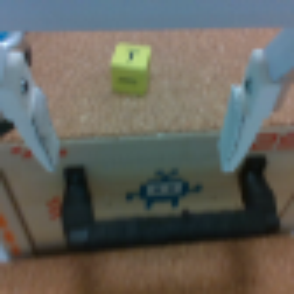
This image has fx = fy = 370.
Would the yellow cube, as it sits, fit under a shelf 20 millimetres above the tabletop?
Nope
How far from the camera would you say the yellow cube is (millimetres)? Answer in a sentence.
The depth is 347 millimetres.
